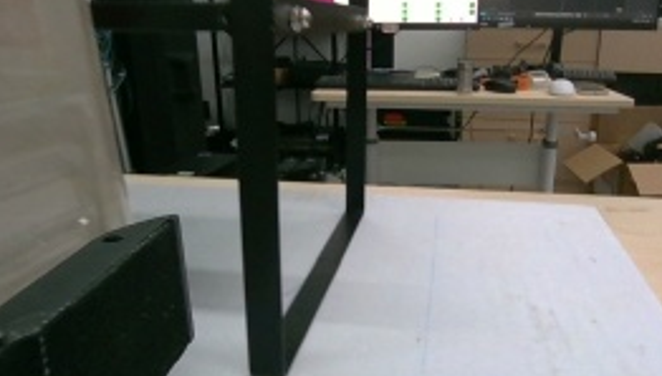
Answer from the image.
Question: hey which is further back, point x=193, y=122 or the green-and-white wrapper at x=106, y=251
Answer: This image doesn't seem to have a green-and-white wrapper in it.

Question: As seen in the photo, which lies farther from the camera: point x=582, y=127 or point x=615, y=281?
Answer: point x=582, y=127

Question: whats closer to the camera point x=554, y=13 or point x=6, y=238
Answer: point x=6, y=238

